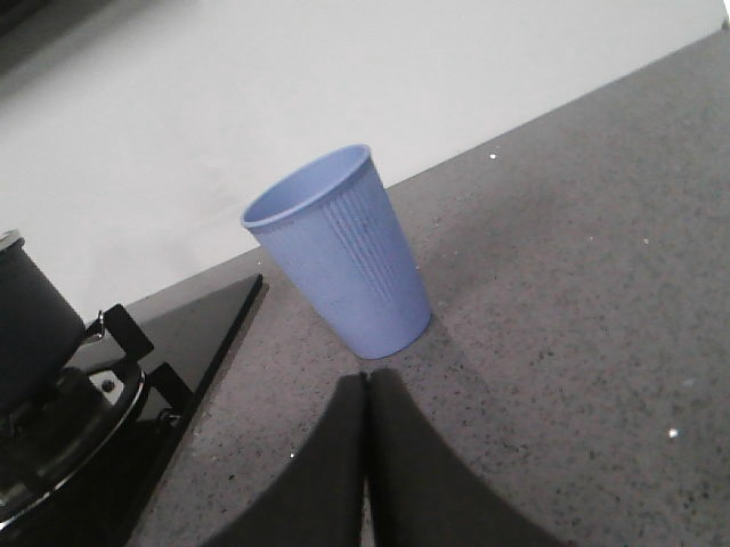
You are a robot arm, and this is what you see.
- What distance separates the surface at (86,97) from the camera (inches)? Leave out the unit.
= 23.4
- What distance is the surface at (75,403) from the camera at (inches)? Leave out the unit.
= 15.9
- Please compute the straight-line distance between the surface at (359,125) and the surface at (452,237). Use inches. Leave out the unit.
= 8.3
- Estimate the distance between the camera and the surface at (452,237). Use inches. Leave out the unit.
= 16.5
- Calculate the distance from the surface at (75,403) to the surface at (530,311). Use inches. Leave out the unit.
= 12.8
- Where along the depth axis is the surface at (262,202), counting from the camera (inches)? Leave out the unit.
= 13.0
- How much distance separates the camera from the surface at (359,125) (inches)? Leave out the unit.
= 22.6
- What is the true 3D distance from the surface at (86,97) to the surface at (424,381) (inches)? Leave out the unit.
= 19.9
